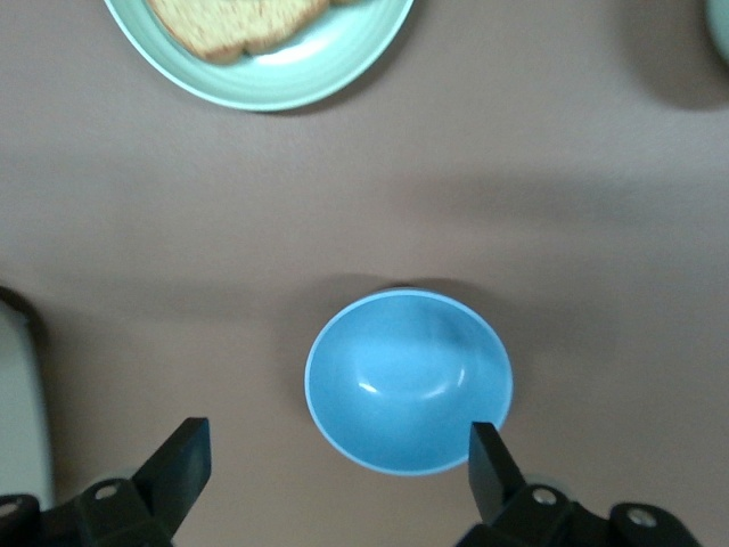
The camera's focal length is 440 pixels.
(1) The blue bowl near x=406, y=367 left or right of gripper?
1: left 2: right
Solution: 2: right
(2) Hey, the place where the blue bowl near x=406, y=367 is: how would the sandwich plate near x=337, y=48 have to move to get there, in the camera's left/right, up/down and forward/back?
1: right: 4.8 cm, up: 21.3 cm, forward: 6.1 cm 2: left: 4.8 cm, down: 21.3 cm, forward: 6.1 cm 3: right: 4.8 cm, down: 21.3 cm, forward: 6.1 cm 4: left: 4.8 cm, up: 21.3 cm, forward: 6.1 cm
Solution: 3: right: 4.8 cm, down: 21.3 cm, forward: 6.1 cm
